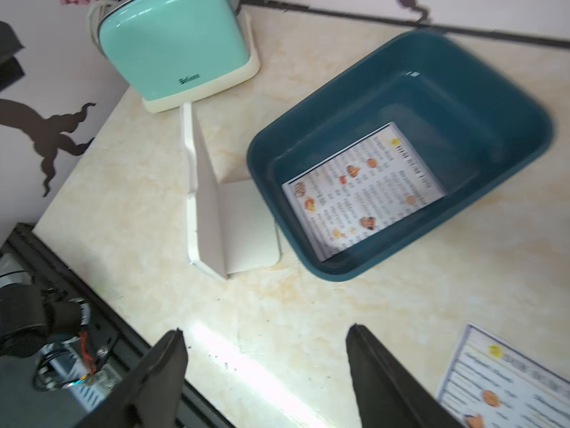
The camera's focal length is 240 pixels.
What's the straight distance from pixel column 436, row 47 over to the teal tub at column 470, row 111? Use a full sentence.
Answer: Between pixel column 436, row 47 and the teal tub at column 470, row 111, the distance is 0.105 metres.
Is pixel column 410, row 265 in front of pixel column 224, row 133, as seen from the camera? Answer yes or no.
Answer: Yes
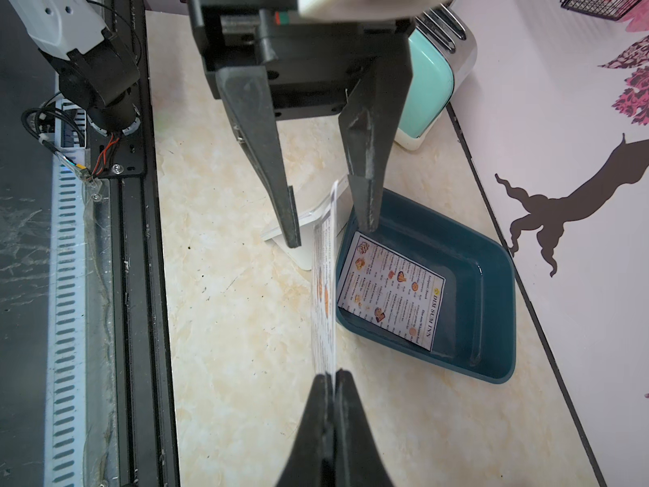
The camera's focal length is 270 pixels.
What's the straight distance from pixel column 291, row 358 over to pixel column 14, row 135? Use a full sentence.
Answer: Between pixel column 291, row 358 and pixel column 14, row 135, the distance is 0.523 metres.
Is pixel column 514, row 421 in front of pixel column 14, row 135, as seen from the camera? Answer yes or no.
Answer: No
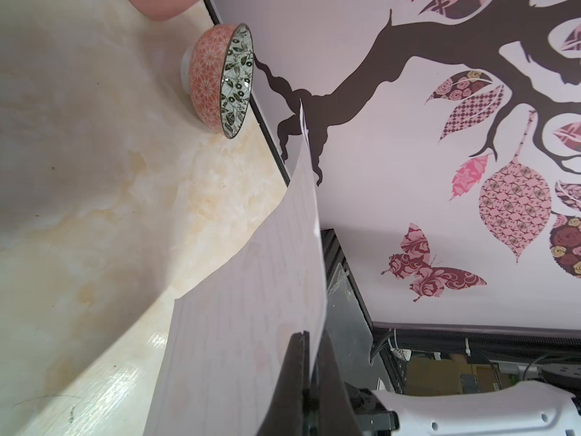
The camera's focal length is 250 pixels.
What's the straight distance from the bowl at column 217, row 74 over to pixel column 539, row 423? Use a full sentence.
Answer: Between the bowl at column 217, row 74 and pixel column 539, row 423, the distance is 0.452 metres.
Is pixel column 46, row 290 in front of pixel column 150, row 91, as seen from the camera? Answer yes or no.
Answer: Yes
